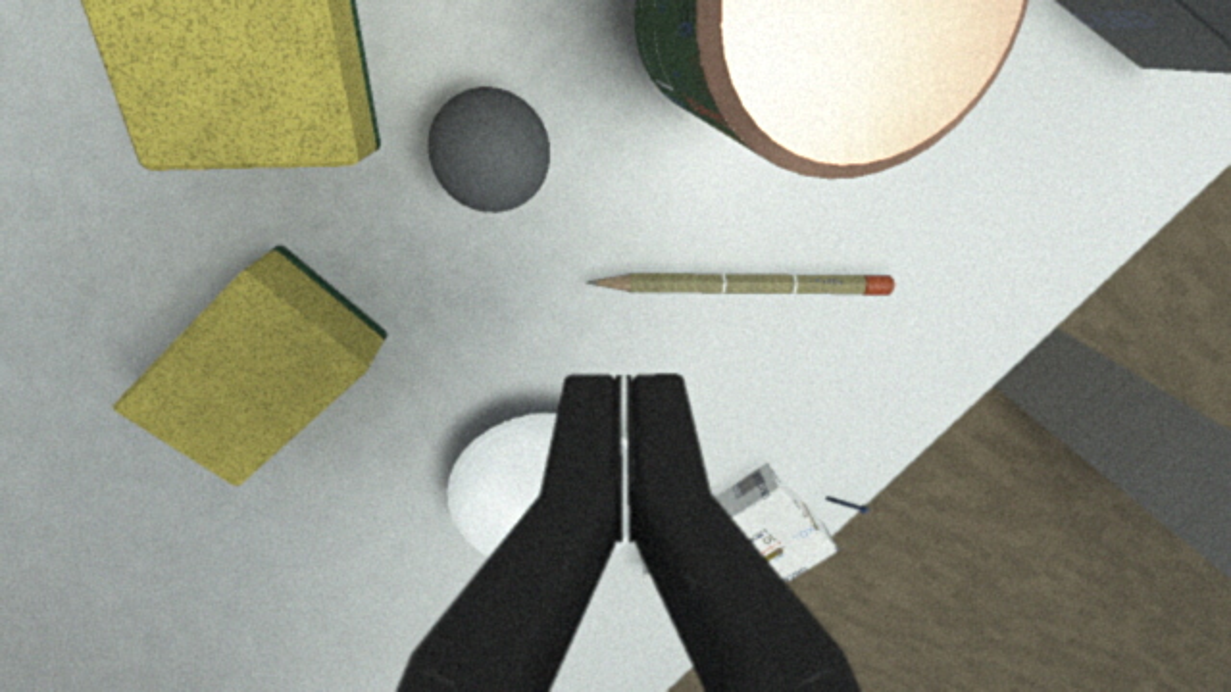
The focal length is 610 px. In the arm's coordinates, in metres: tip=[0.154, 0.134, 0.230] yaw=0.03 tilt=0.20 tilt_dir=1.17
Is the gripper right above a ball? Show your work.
Ball: pixel (489, 148)
Going straight down, the gripper lands at: (592, 210)
Gap right in the picture ~ -0.033 m
Gap up in the picture ~ 0.032 m
Picture right, in the arm's axes = (cos(yaw), sin(yaw)) = (cos(0.03), sin(0.03)) = (1.000, 0.030)
Picture up, in the arm's axes = (-sin(yaw), cos(yaw)) = (-0.030, 1.000)
Move = gap right * picture right + gap up * picture up = -0.033 * (1.000, 0.030) + 0.032 * (-0.030, 1.000) = (-0.034, 0.031) m
Goal = tip + move = (0.154, 0.134) + (-0.034, 0.031) = (0.120, 0.165) m
Length of the move = sqrt((-0.034)**2 + 0.031**2) = 0.046 m
Lined up (within 0.02 m)? 0.046 >= 0.02, so no
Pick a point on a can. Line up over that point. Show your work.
Can: pixel (828, 74)
Going straight down, the gripper lands at: (592, 210)
Gap right in the picture ~ 0.044 m
Gap up in the picture ~ 0.057 m
Picture right, in the arm's axes = (cos(yaw), sin(yaw)) = (cos(0.03), sin(0.03)) = (1.000, 0.030)
Picture up, in the arm's axes = (-sin(yaw), cos(yaw)) = (-0.030, 1.000)
Move = gap right * picture right + gap up * picture up = 0.044 * (1.000, 0.030) + 0.057 * (-0.030, 1.000) = (0.042, 0.058) m
Goal = tip + move = (0.154, 0.134) + (0.042, 0.058) = (0.196, 0.192) m
Length of the move = sqrt(0.042**2 + 0.058**2) = 0.072 m
Lined up to begin with (within 0.02 m)? 0.072 >= 0.02, so no
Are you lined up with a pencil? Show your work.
Pencil: pixel (749, 283)
Going straight down, the gripper lands at: (592, 210)
Gap right in the picture ~ 0.067 m
Gap up in the picture ~ -0.032 m
Picture right, in the arm's axes = (cos(yaw), sin(yaw)) = (cos(0.03), sin(0.03)) = (1.000, 0.030)
Picture up, in the arm's axes = (-sin(yaw), cos(yaw)) = (-0.030, 1.000)
Move = gap right * picture right + gap up * picture up = 0.067 * (1.000, 0.030) + (-0.032) * (-0.030, 1.000) = (0.068, -0.030) m
Goal = tip + move = (0.154, 0.134) + (0.068, -0.030) = (0.222, 0.104) m
Length of the move = sqrt(0.068**2 + (-0.030)**2) = 0.074 m
Lined up (within 0.02 m)? 0.074 >= 0.02, so no
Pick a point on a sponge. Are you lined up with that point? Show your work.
Sponge: pixel (254, 368)
Going straight down, the gripper lands at: (592, 210)
Gap right in the picture ~ -0.133 m
Gap up in the picture ~ -0.047 m
Picture right, in the arm's axes = (cos(yaw), sin(yaw)) = (cos(0.03), sin(0.03)) = (1.000, 0.030)
Picture up, in the arm's axes = (-sin(yaw), cos(yaw)) = (-0.030, 1.000)
Move = gap right * picture right + gap up * picture up = -0.133 * (1.000, 0.030) + (-0.047) * (-0.030, 1.000) = (-0.132, -0.051) m
Goal = tip + move = (0.154, 0.134) + (-0.132, -0.051) = (0.022, 0.083) m
Length of the move = sqrt((-0.132)**2 + (-0.051)**2) = 0.142 m
Lined up (within 0.02 m)? 0.142 >= 0.02, so no
